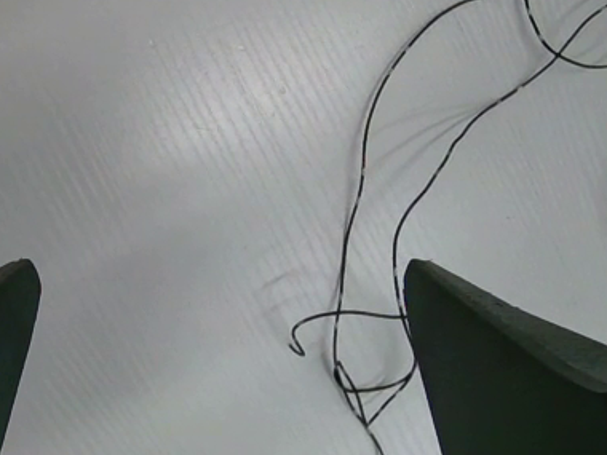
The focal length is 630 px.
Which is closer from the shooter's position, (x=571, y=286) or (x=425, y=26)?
(x=425, y=26)

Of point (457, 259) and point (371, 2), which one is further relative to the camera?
point (457, 259)

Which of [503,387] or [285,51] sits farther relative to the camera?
[285,51]

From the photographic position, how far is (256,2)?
0.262 meters

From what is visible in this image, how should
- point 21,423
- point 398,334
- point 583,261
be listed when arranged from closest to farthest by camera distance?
point 21,423
point 398,334
point 583,261

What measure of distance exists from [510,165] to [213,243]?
0.149m

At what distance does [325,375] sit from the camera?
29.9 cm

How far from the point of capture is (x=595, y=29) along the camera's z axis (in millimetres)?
312

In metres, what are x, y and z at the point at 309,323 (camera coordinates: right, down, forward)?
(0.000, 0.045, 0.292)

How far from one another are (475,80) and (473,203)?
0.058 meters

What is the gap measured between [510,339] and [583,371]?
0.047 feet

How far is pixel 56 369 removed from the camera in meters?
0.259

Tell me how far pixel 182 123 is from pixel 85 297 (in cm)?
8.6

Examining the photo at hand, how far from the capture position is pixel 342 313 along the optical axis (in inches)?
11.68

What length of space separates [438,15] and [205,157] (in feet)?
0.410

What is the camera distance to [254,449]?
0.294 m

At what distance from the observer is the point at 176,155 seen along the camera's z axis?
0.261 metres

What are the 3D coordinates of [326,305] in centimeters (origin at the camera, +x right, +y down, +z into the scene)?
(0.8, 3.7, 29.3)

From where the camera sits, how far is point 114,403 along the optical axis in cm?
27.0

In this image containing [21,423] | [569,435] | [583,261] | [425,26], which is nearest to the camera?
[569,435]

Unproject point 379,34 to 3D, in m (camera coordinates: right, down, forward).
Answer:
(0.032, -0.086, 0.281)

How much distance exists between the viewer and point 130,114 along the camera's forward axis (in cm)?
25.3

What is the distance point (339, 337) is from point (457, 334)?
18.0cm
